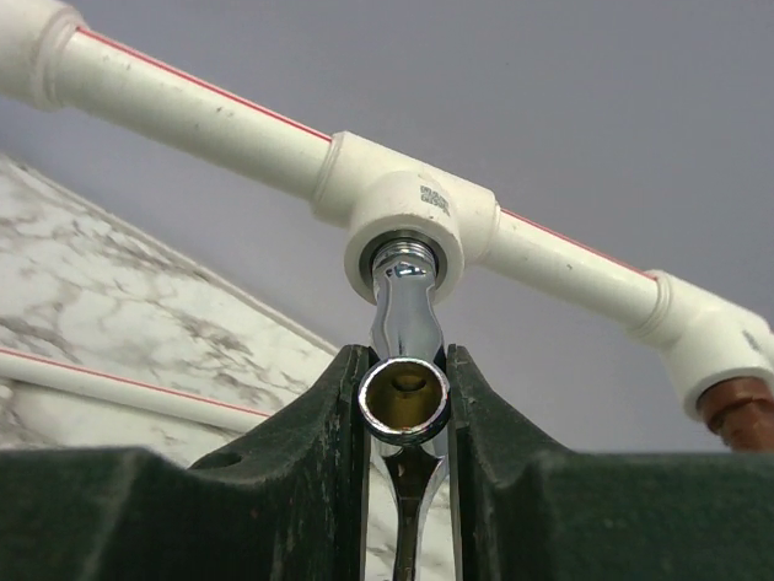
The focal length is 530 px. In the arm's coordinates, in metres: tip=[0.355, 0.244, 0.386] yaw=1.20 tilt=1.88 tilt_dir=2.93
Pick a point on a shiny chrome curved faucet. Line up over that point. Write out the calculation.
Shiny chrome curved faucet: at (403, 308)
Where the gripper would land: (410, 356)
Error right in the picture ≈ -0.008 m
Error up in the picture ≈ 0.001 m
Picture right, in the arm's axes = (cos(yaw), sin(yaw)) = (cos(1.20), sin(1.20)) = (0.362, 0.932)
Picture up, in the arm's axes = (-sin(yaw), cos(yaw)) = (-0.932, 0.362)
Move = error right × picture right + error up × picture up = -0.008 × (0.362, 0.932) + 0.001 × (-0.932, 0.362) = (-0.004, -0.007) m
Target = tip + move = (0.355, 0.244) + (-0.004, -0.007) = (0.351, 0.237) m
Distance to move = √((-0.004)² + (-0.007)²) = 0.008 m
Lined up to begin with (within 0.02 m)? 0.008 < 0.02, so yes
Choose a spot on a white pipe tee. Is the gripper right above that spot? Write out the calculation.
White pipe tee: at (415, 213)
Where the gripper would land: (410, 356)
Error right in the picture ≈ -0.012 m
Error up in the picture ≈ 0.030 m
Picture right, in the arm's axes = (cos(yaw), sin(yaw)) = (cos(1.20), sin(1.20)) = (0.362, 0.932)
Picture up, in the arm's axes = (-sin(yaw), cos(yaw)) = (-0.932, 0.362)
Move = error right × picture right + error up × picture up = -0.012 × (0.362, 0.932) + 0.030 × (-0.932, 0.362) = (-0.032, 0.000) m
Target = tip + move = (0.355, 0.244) + (-0.032, 0.000) = (0.323, 0.244) m
Distance to move = √((-0.032)² + 0.000²) = 0.032 m
Lined up (within 0.02 m)? 0.032 ≥ 0.02, so no
